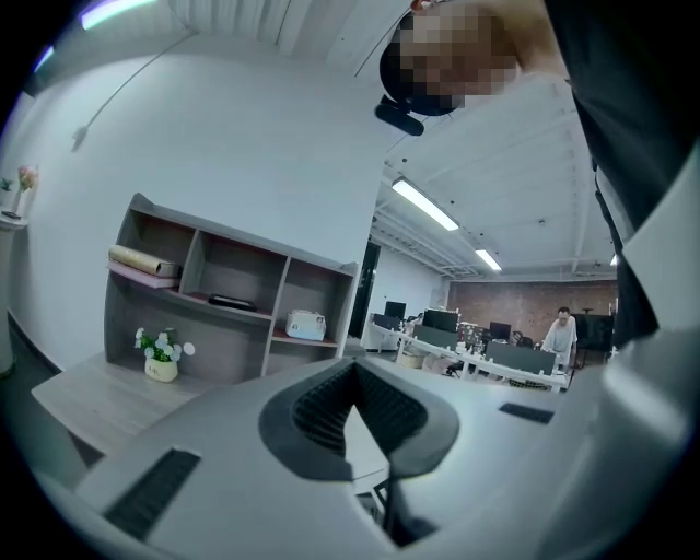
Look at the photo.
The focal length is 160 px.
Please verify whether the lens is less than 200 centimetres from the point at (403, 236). nope
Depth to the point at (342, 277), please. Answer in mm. 673
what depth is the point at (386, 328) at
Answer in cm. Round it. 316
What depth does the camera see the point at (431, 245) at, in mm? 3424
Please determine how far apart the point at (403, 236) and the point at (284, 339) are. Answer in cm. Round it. 359
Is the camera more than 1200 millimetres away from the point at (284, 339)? nope
